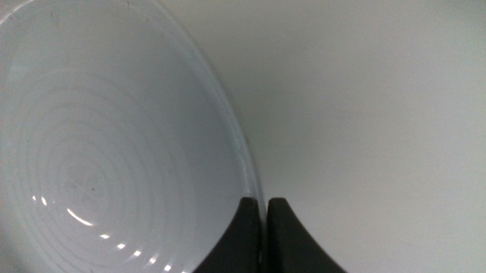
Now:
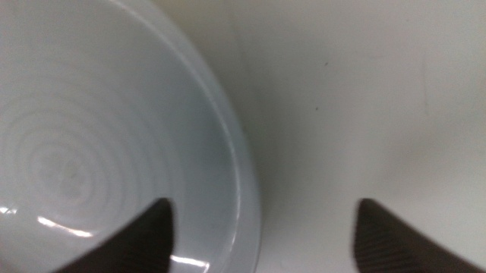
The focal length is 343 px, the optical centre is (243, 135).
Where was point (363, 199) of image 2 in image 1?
on the gripper
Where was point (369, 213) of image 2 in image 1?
on the gripper
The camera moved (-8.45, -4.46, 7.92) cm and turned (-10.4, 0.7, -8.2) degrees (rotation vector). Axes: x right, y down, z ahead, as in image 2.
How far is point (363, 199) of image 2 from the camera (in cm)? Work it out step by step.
Match in image 1: it moves with the camera, so can't triangulate
Estimated depth ≈ 11.5 cm
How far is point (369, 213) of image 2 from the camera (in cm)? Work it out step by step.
Match in image 1: it moves with the camera, so can't triangulate
Estimated depth ≈ 10.4 cm
